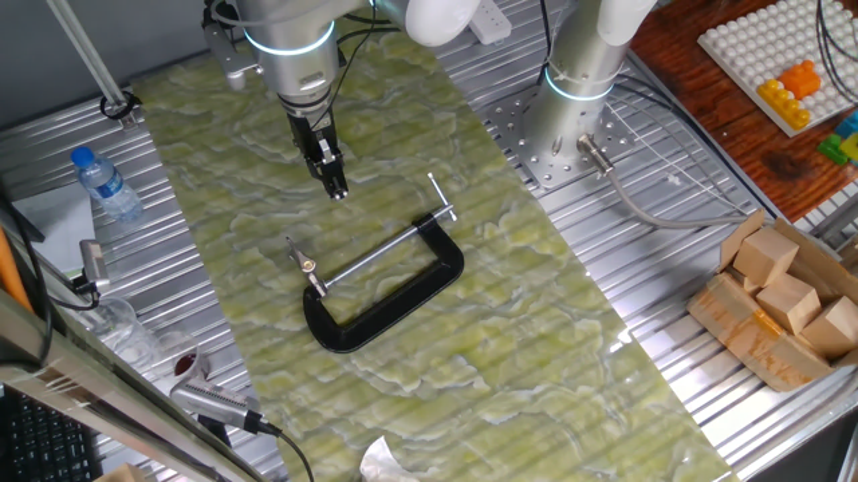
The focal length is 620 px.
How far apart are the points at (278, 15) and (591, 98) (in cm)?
63.0
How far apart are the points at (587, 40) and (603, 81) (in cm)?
9.8
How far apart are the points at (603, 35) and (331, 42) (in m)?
0.456
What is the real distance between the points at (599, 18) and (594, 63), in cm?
9.8
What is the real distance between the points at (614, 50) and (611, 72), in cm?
5.8
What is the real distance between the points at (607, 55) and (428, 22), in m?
0.477
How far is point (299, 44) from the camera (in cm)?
67.1
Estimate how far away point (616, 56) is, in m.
1.006
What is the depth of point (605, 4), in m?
0.891
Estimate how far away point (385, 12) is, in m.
0.652
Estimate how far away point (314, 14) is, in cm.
65.0
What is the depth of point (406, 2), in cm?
61.7
